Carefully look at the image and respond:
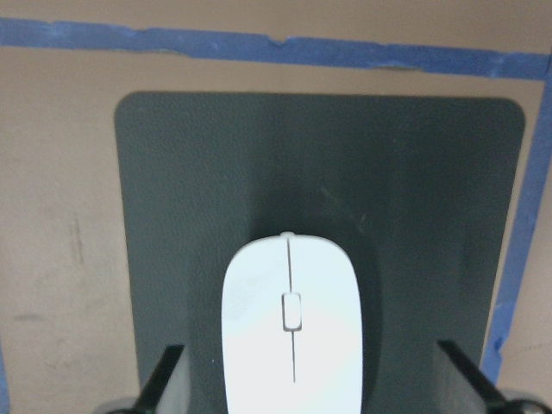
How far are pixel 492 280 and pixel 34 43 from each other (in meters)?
0.212

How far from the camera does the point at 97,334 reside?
0.183 m

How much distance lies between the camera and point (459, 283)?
180 mm

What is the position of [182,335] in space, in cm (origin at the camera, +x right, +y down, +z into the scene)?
(-4.4, 5.9, 18.4)

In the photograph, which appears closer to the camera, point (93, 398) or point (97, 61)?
point (97, 61)

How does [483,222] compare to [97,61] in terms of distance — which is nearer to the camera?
[97,61]

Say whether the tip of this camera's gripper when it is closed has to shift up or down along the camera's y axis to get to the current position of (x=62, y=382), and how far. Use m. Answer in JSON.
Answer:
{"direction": "down", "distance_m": 0.026}

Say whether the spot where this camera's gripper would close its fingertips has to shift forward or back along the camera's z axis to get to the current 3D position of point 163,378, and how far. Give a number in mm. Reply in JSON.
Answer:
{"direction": "back", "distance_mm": 40}

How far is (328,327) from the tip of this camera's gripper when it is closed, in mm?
13

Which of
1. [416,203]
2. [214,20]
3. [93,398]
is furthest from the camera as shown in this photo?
[93,398]

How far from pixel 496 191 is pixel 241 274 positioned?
112 millimetres

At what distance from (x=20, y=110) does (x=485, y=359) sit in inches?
9.09

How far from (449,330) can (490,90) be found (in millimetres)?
107

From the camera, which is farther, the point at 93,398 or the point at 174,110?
the point at 93,398

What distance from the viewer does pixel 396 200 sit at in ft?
0.554

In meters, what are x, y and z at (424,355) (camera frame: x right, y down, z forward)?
(0.070, 0.070, 0.190)

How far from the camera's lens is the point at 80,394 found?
0.628 feet

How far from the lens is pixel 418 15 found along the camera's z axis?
150 mm

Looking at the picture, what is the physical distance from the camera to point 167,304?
7.06 inches

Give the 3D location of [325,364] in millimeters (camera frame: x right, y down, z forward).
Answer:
(19, 64, 162)

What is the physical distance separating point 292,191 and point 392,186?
0.136ft

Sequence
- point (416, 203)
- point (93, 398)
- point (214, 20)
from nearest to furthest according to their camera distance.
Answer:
point (214, 20), point (416, 203), point (93, 398)

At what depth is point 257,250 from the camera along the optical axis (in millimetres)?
158

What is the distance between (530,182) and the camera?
0.552 ft

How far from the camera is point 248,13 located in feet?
0.487

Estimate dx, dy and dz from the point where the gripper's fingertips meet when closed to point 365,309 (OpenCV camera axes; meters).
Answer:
(0.028, -0.011, 0.022)
